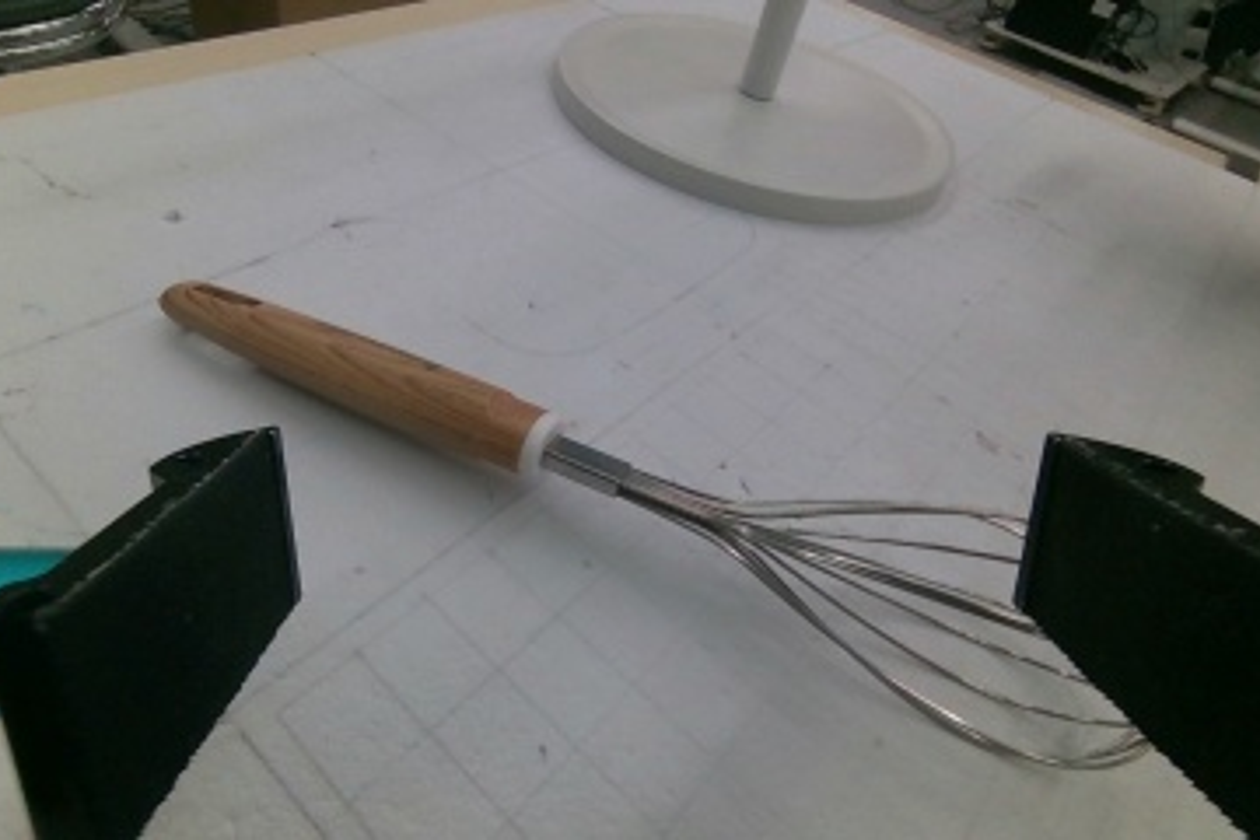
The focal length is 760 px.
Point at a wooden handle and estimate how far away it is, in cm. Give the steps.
Pixel: (428, 400)
Endpoints: (342, 403), (367, 338)
Apparent size = sqrt((367 - 342)^2 + (403 - 338)^2) = 70 px
Physical size ≈ 1.8 cm
Depth = focal length * physical size / apparent size = 760 * 1.8 / 70 = 19.5 cm
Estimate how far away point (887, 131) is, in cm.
39.6
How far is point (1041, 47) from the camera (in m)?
2.75
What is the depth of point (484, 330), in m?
0.24
